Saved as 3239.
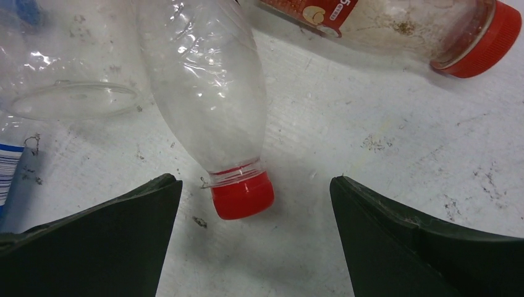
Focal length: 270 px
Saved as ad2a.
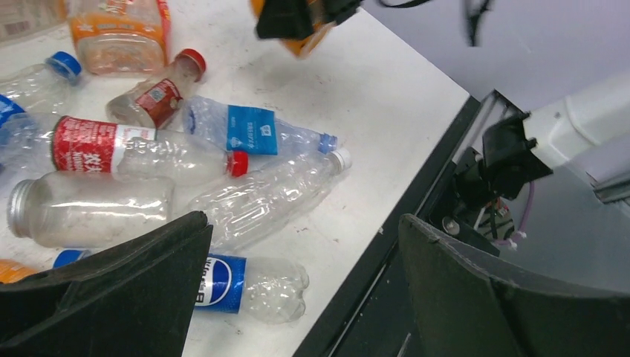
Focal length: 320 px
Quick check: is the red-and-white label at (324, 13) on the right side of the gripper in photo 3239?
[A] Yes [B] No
A
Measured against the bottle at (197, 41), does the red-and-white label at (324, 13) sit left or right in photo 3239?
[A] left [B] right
B
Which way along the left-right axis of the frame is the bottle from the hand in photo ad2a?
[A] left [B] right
A
